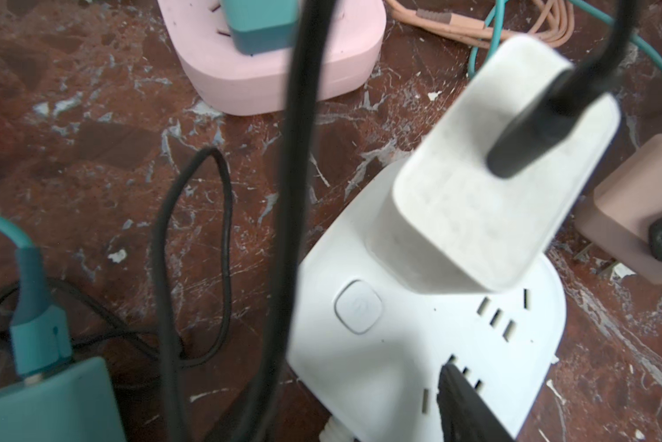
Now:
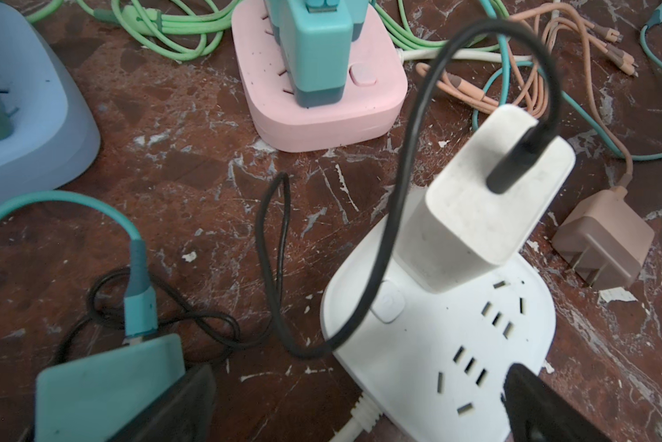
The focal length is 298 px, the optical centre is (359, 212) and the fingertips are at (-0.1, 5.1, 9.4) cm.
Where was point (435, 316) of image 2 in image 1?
[420, 321]
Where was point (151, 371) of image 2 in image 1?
[56, 415]
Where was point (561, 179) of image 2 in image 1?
[598, 151]
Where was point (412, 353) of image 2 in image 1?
[390, 368]
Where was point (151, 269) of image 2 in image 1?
[68, 276]
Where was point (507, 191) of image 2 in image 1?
[519, 174]
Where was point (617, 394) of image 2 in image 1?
[627, 381]
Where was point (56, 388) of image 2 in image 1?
out of view
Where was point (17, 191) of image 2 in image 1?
out of view
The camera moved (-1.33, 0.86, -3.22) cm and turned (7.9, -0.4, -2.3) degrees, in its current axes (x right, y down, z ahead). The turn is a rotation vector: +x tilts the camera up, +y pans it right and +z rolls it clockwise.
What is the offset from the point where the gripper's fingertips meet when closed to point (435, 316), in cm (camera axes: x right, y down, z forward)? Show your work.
Same point in image 1: (420, 321)
Lens distortion: small
With the camera's turn undone = (420, 321) rotated by (-7.9, 0.4, 2.3) degrees = (421, 373)
Parallax in y = 373 - 316 = 57 px
Pixels from centre = 373 - 212 = 161 px
Depth = (focal length * move down - pixels from centre * move ahead) / parallax = (298 * 0.86 - 161 * (-3.22)) / 57 = (256.28 - (-518.42)) / 57 = 774.7 / 57 = 13.6 cm
Right of the camera ≈ 3.5 cm
Down from the camera ≈ 4.4 cm
Offset = (right, down, depth) - fingertips = (3.5, 4.4, 13.6) - (-0.1, 5.1, 9.4) = (3.6, -0.7, 4.2) cm
Between the fingers? no
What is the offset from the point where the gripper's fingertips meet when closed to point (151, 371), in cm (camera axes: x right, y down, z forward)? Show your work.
Same point in image 1: (56, 415)
Lens distortion: small
With the camera's turn undone = (56, 415) rotated by (-7.9, 0.4, 2.3) degrees = (17, 466)
Parallax in x = 17 - 151 = -134 px
Pixels from centre = 17 - 359 = -342 px
Depth = (focal length * move right - pixels from centre * move ahead) / parallax = (298 * (-1.33) - (-342) * (-3.22)) / (-134) = (-396.34 - 1101.24) / (-134) = -1497.58 / (-134) = 11.2 cm
Right of the camera ≈ -7.9 cm
Down from the camera ≈ 5.6 cm
Offset = (right, down, depth) - fingertips = (-7.9, 5.6, 11.2) - (-0.1, 5.1, 9.4) = (-7.8, 0.5, 1.8) cm
Between the fingers? no
